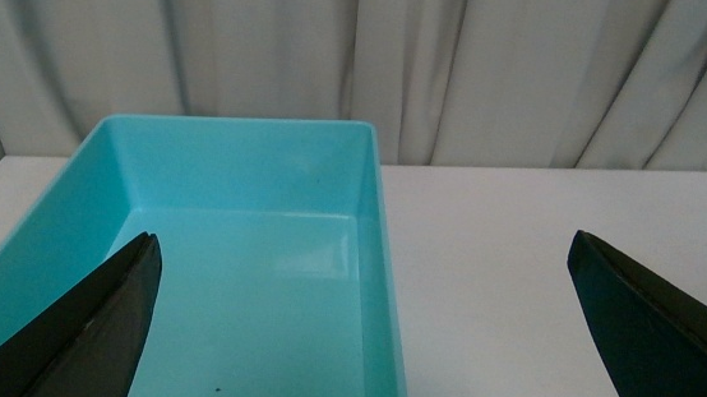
Q: How should I move — left/right, up/down — so the gripper aims at the turquoise bin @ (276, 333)?
a) left: 3.4 cm, then down: 25.0 cm
b) left: 3.4 cm, then up: 25.0 cm
c) right: 3.4 cm, then up: 25.0 cm
d) right: 3.4 cm, then down: 25.0 cm
A: a)
Q: How far must the jaws travel forward to reach the level of the turquoise bin?
a) 11.8 cm
b) 7.9 cm
c) 17.4 cm
A: c)
